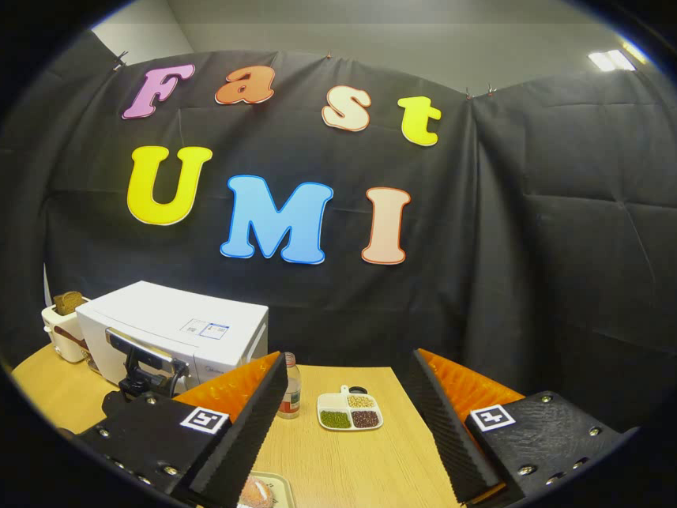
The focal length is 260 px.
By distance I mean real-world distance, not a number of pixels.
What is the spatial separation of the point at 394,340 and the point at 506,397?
910 mm

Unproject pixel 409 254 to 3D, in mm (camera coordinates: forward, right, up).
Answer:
(890, 257, -1)

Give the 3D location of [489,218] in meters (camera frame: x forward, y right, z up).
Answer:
(0.744, 0.513, 0.136)

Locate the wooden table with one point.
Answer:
[354, 466]

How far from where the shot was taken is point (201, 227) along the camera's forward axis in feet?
2.44

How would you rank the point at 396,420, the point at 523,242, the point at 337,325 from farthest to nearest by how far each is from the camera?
1. the point at 337,325
2. the point at 523,242
3. the point at 396,420

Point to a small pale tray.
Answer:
(280,504)

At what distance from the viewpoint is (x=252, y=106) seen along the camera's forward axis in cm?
71.6

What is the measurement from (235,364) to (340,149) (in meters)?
0.78

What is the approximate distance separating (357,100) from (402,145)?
0.27 metres

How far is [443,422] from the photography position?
0.253 feet

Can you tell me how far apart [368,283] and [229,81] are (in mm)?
1020

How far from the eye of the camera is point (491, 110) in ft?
2.46

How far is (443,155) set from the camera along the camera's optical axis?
0.88 meters

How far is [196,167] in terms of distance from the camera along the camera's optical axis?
0.70m

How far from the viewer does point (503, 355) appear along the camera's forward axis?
0.61 metres

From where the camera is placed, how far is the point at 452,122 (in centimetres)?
87.3

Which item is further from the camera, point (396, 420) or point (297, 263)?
point (297, 263)

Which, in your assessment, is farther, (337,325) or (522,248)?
(337,325)
